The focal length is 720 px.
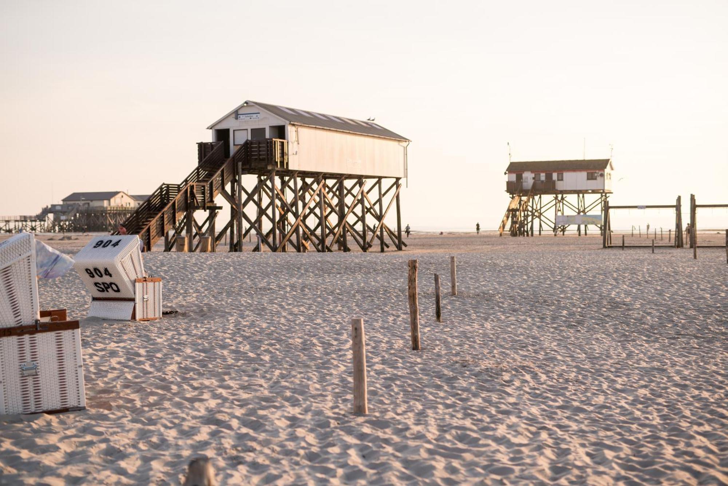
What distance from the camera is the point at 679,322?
15.1 m

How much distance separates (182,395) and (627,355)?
7.32 meters

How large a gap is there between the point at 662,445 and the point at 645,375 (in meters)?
3.44

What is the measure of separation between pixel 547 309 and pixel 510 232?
50411 mm

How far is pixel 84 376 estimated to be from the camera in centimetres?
977

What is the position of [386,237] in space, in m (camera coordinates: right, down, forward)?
(2.30, -0.52, 72.56)

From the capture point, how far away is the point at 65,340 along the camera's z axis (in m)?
7.86

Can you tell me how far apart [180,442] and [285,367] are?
3456mm

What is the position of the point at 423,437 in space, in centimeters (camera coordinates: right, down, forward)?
(62, 203, 747)

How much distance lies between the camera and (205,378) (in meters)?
9.87

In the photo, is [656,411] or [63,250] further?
[63,250]

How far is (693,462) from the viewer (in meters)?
6.81

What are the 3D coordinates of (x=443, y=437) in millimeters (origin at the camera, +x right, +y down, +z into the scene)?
(830, 2024, 7484)

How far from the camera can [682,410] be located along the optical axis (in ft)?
28.2

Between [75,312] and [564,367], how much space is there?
10.6m

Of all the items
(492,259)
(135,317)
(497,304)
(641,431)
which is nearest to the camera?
(641,431)

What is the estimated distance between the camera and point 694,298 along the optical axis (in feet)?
59.3

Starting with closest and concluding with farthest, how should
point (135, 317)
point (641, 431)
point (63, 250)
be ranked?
point (641, 431) → point (135, 317) → point (63, 250)

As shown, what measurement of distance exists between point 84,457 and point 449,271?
59.6ft

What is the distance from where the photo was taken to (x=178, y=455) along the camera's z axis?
22.4 ft

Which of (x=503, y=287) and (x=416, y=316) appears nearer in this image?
(x=416, y=316)

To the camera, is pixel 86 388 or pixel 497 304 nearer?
pixel 86 388

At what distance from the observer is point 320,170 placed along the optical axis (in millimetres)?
35938
